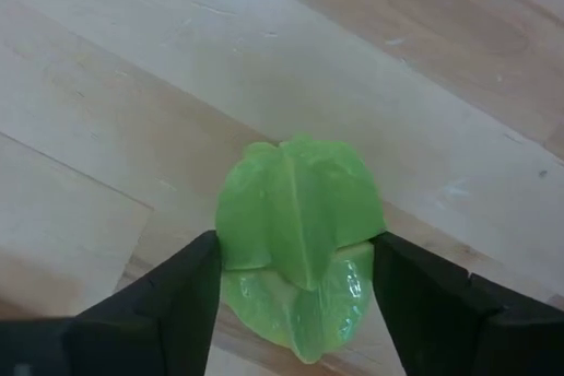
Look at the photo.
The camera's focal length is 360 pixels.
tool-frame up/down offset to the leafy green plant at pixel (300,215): Up: 1.0 cm
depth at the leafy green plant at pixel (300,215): 10.3 cm
